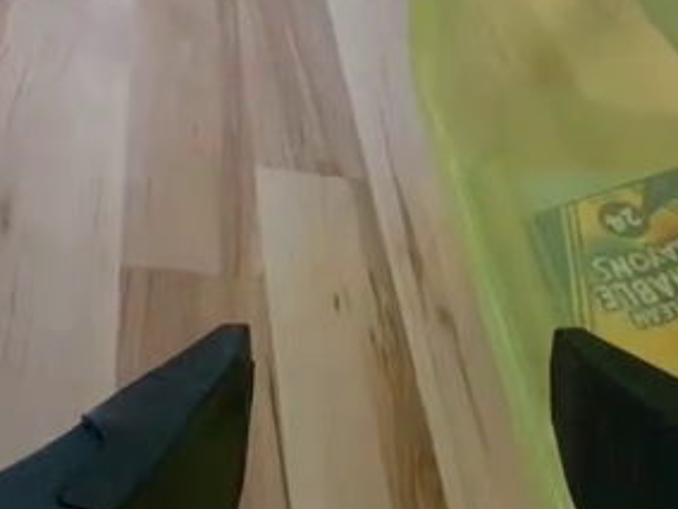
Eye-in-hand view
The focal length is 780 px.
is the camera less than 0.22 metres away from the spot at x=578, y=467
Yes.
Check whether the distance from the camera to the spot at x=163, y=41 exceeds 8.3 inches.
Yes.
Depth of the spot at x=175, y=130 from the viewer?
About 269 millimetres.
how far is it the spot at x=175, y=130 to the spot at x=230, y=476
About 195 millimetres.
